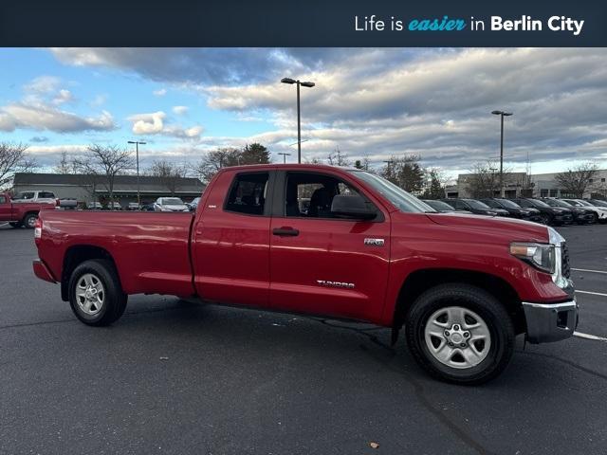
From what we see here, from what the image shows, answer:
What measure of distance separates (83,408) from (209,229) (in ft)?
6.44

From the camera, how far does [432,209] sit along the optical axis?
4.68 meters

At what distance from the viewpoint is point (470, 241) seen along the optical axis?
364cm

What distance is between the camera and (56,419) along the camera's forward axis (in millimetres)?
3111

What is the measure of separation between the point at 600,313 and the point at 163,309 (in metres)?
5.99

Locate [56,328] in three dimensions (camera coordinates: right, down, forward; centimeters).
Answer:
(-290, 119, 525)

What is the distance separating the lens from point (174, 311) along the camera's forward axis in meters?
6.12

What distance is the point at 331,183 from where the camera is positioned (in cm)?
463

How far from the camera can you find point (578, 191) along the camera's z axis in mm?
63812

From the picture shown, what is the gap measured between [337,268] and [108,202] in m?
66.4

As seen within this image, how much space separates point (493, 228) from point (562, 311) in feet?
2.69

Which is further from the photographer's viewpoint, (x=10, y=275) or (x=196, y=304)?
(x=10, y=275)

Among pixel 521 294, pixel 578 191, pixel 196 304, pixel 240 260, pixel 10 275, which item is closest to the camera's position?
pixel 521 294

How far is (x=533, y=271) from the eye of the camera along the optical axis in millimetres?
3502

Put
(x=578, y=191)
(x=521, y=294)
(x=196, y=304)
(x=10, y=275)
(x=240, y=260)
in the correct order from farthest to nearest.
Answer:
1. (x=578, y=191)
2. (x=10, y=275)
3. (x=196, y=304)
4. (x=240, y=260)
5. (x=521, y=294)

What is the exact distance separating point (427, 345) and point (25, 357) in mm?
3762

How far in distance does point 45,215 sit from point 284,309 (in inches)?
133

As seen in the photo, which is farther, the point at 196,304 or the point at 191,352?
the point at 196,304

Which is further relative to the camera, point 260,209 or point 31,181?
point 31,181

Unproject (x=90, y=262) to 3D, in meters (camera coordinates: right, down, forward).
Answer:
(-2.53, 0.41, 5.30)

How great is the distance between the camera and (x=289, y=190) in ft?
15.0

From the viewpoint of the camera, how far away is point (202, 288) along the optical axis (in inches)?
184

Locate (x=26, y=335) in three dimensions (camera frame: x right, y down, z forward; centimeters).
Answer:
(-309, 120, 497)
